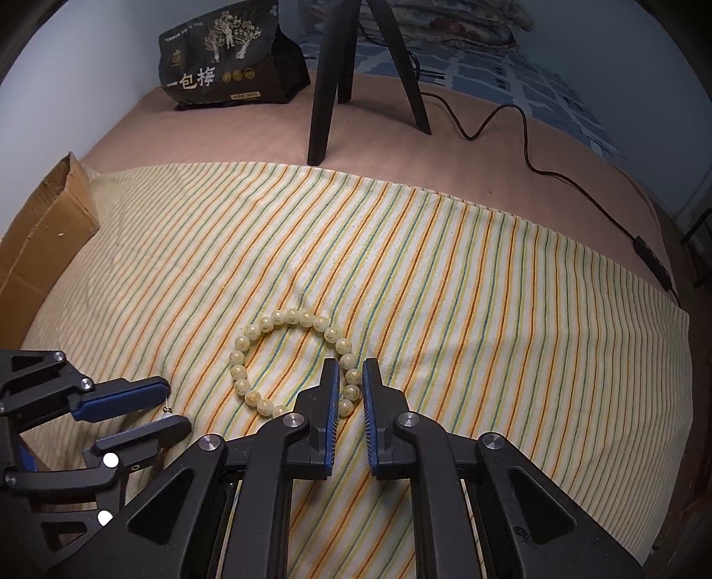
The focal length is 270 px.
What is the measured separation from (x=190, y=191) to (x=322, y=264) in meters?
0.14

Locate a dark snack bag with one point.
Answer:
[223, 67]

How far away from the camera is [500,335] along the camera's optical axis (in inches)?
4.81

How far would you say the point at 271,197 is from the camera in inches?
6.79

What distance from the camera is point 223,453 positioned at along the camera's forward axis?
6.1cm

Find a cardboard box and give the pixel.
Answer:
(40, 241)

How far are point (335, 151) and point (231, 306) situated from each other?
0.15m

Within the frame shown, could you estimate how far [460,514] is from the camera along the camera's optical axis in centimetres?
4.1

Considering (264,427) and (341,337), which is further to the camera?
(341,337)

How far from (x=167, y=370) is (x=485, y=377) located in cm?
16.2

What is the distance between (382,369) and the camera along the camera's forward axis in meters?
0.12

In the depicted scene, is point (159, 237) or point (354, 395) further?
point (159, 237)

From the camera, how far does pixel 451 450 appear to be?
63 millimetres

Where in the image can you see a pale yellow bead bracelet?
[285, 356]

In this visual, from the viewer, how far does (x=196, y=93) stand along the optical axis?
26.1cm

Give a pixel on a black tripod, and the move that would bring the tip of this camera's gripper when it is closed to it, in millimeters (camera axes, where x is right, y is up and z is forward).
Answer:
(329, 80), offset (-17, 197, 29)

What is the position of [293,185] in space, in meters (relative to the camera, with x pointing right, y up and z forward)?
(-0.040, 0.077, 0.178)

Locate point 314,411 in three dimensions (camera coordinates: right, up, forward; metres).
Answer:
(-0.012, -0.038, 0.084)

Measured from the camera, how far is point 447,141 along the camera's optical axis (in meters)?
0.21

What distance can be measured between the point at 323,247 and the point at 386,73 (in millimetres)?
403

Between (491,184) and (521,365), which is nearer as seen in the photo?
(521,365)
